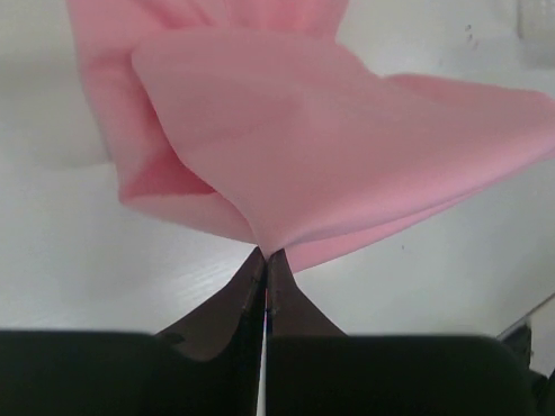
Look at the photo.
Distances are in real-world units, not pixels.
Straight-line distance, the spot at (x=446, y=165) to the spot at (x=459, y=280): 38.9 cm.
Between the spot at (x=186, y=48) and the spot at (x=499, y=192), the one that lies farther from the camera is the spot at (x=499, y=192).
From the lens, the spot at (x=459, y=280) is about 52.9 cm away.
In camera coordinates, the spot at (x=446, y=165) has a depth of 18.6 cm.
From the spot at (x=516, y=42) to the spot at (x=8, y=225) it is 55.6 cm.
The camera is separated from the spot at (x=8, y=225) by 25.6 cm.
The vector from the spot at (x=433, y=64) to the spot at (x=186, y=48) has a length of 28.4 cm.
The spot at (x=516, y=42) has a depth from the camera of 52.0 cm.
